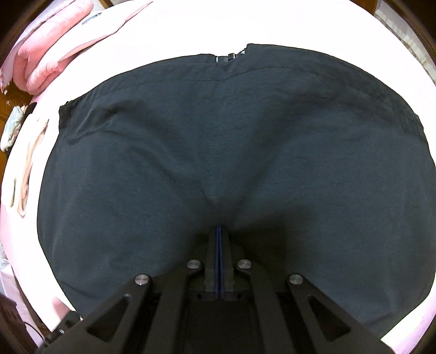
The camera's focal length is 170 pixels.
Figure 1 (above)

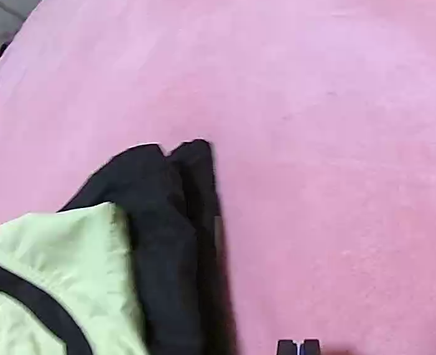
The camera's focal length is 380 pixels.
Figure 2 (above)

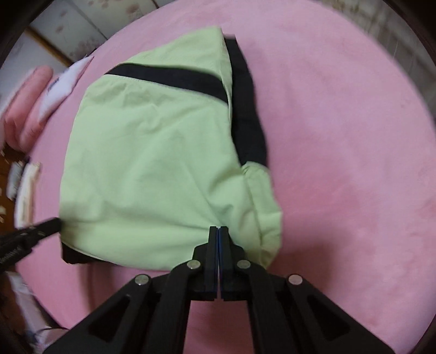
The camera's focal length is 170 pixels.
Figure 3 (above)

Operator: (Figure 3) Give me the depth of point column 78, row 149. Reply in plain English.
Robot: The distance between the lens and point column 78, row 149 is 14.0 cm.
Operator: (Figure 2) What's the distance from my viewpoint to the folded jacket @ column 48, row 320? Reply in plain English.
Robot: The depth of the folded jacket @ column 48, row 320 is 23.7 cm.
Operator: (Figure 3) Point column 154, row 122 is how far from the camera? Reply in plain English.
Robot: From where the picture was taken, point column 154, row 122 is about 13.3 cm away.
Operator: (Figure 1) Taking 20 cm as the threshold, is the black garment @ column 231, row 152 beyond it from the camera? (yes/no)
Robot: No
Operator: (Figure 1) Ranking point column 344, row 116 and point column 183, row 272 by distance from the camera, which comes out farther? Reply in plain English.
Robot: Of the pair point column 344, row 116 and point column 183, row 272, the one farther out is point column 344, row 116.
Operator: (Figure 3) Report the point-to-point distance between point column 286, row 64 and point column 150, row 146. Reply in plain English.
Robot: Straight-line distance, point column 286, row 64 to point column 150, row 146: 18.5 cm.
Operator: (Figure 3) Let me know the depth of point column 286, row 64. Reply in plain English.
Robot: From where the picture was taken, point column 286, row 64 is about 15.1 cm away.
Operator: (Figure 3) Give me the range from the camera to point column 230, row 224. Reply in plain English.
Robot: From the lens, point column 230, row 224 is about 10.5 cm away.
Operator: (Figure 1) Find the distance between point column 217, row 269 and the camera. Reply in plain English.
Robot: Seen from the camera, point column 217, row 269 lies at a depth of 7.7 cm.
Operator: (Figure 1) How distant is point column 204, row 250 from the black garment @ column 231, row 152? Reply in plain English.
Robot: The 3D distance between the black garment @ column 231, row 152 and point column 204, row 250 comes to 7.0 cm.
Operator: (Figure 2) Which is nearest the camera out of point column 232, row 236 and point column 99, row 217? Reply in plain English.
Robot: Between point column 232, row 236 and point column 99, row 217, the one more in the foreground is point column 232, row 236.
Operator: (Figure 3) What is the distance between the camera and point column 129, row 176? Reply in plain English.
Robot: Point column 129, row 176 lies at roughly 12.4 cm from the camera.
